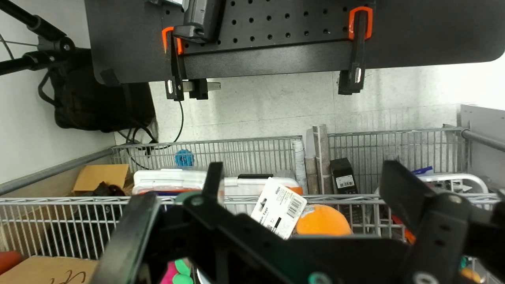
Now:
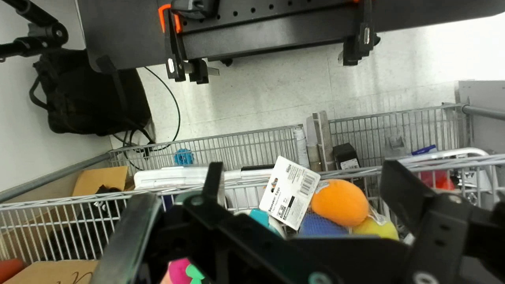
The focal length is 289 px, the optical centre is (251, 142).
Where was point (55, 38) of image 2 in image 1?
[62, 52]
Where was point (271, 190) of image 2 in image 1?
[260, 209]
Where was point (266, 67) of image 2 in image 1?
[271, 76]
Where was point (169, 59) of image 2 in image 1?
[169, 80]
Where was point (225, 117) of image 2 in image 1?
[227, 122]
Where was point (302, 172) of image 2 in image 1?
[290, 195]
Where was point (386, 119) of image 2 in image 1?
[386, 137]
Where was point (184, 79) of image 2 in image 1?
[182, 98]
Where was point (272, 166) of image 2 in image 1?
[267, 178]
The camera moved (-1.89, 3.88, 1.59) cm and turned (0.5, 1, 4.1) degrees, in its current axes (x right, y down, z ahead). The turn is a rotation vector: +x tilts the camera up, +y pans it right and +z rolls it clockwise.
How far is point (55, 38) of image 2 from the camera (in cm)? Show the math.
Same point in image 1: (62, 52)
Lens distortion: small
With the camera's turn undone = (62, 52) rotated by (-0.5, -1, -4.1) degrees = (49, 68)
Shift in y = 68 - 38 = 30 px
Pixels from centre = 68 - 142 = -74 px
Depth = (focal length * move down - pixels from centre * move ahead) / shift = (289 * 3.88 - (-74) * 1.59) / 30 = (1121.32 - (-117.66)) / 30 = 1238.98 / 30 = 41.3 cm
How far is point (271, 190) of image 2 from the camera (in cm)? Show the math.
Same point in image 1: (260, 209)
Lens distortion: small
With the camera's turn undone = (260, 209) rotated by (-0.5, -1, -4.1) degrees = (260, 211)
Shift in y = 211 - 190 = 21 px
Pixels from centre = 211 - 142 = 69 px
Depth = (focal length * move down - pixels from centre * move ahead) / shift = (289 * 3.88 - 69 * 1.59) / 21 = (1121.32 - 109.71) / 21 = 1011.61 / 21 = 48.2 cm
